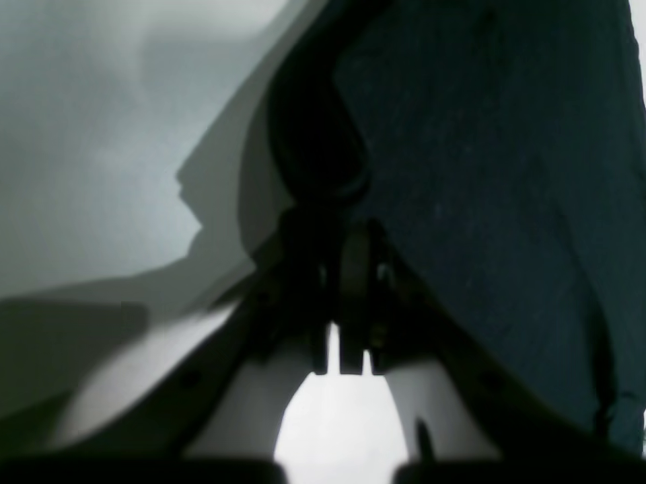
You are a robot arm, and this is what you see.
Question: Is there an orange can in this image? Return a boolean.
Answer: False

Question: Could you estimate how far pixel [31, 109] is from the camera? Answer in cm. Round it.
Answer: 8 centimeters.

